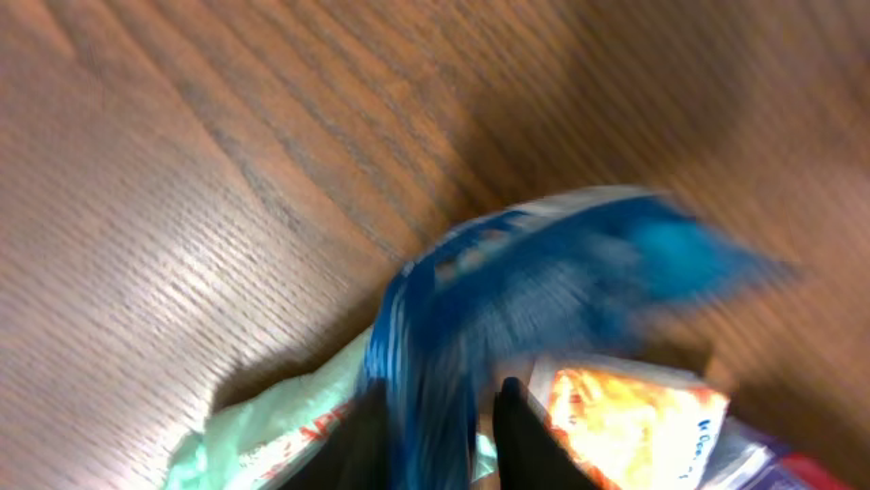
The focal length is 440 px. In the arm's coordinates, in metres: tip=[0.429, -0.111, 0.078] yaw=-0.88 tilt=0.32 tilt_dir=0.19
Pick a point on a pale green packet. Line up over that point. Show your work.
Pale green packet: pixel (264, 433)
Where the gripper would land: (403, 291)
Gap right in the image ≈ -0.048 m
Gap up in the image ≈ -0.037 m
Image right, in the arm's axes = (cos(yaw), sin(yaw)) = (cos(-0.88), sin(-0.88)) = (0.637, -0.771)
Image up, in the arm's axes = (-sin(yaw), cos(yaw)) = (0.771, 0.637)
Move = gap right × image right + gap up × image up = -0.048 × (0.637, -0.771) + (-0.037) × (0.771, 0.637) = (-0.059, 0.013) m
Target = tip + move = (0.429, -0.111) + (-0.059, 0.013) = (0.370, -0.098) m
Length of the move = √((-0.059)² + 0.013²) = 0.060 m
Lined up before moving (within 0.02 m)? 0.060 ≥ 0.02, so no
